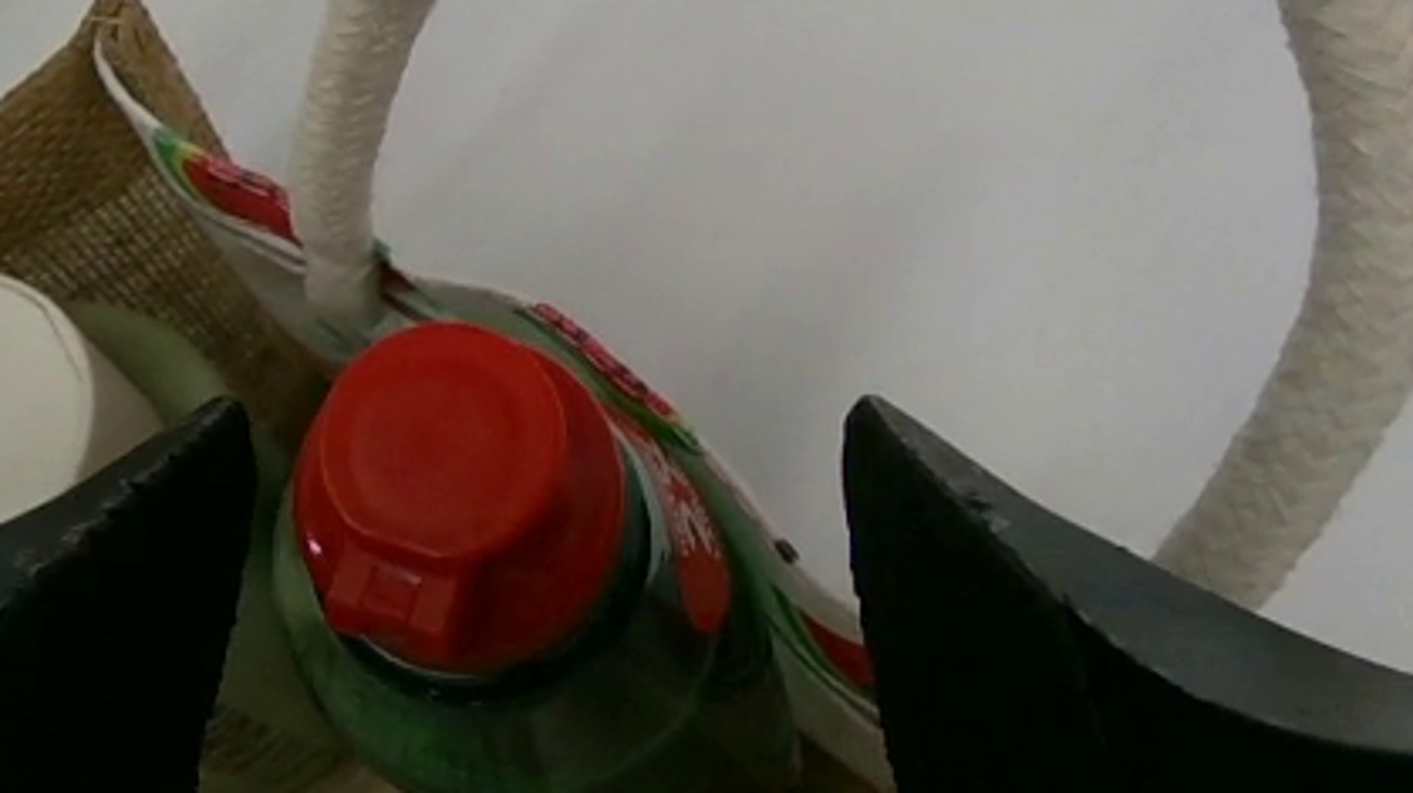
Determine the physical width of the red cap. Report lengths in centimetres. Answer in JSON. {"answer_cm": 3.2}
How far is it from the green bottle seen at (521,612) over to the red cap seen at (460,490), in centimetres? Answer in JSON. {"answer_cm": 1.5}
